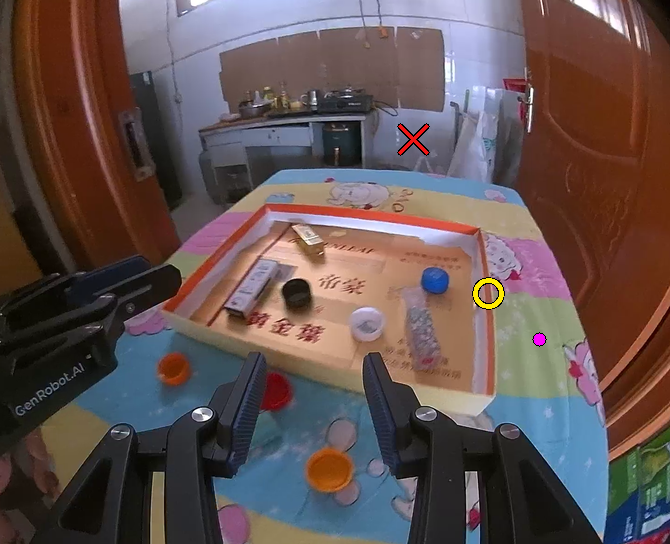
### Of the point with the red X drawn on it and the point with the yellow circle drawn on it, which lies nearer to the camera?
point with the yellow circle drawn on it

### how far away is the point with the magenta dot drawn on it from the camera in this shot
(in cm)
22.3

